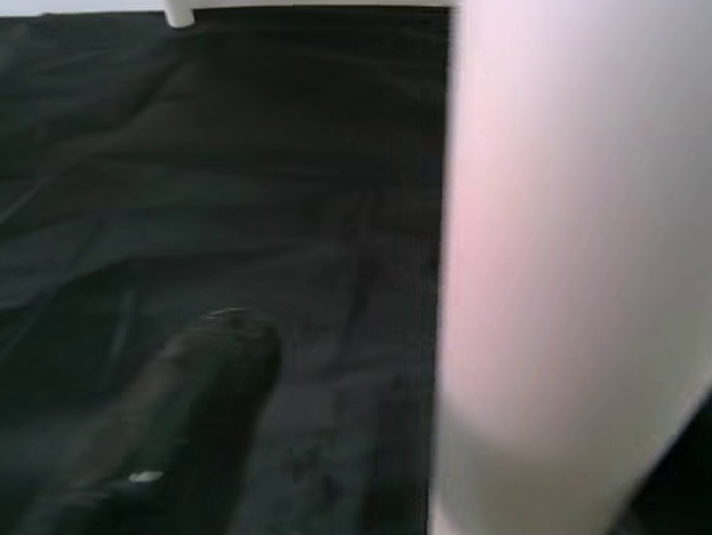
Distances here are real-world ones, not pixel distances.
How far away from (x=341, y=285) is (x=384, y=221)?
0.059m

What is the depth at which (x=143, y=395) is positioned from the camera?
0.068 metres

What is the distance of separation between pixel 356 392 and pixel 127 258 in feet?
0.484

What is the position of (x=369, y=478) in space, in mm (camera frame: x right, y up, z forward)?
(5, -70, 181)

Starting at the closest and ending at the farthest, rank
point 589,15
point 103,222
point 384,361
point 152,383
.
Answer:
point 589,15 → point 152,383 → point 384,361 → point 103,222

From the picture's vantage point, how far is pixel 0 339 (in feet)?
0.787

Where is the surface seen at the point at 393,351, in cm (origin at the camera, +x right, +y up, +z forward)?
(1.6, -3.5, 22.6)

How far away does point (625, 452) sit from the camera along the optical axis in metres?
0.062

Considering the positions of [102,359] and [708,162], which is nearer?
[708,162]

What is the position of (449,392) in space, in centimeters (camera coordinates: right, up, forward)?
(1.2, -1.7, 7.1)

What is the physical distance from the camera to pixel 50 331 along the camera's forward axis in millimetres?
243

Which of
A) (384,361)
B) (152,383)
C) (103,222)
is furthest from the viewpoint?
(103,222)

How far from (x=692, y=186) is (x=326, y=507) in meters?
0.158

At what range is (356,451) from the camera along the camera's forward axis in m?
0.189

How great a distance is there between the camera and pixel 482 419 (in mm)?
66

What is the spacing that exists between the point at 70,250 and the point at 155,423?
26.0cm

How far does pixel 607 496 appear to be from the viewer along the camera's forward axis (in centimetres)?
6.8

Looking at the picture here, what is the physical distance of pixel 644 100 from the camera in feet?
0.136

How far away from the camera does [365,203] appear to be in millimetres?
317

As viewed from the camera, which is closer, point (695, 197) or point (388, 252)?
point (695, 197)

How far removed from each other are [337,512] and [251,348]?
11.0 cm

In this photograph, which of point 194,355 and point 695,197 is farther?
point 194,355
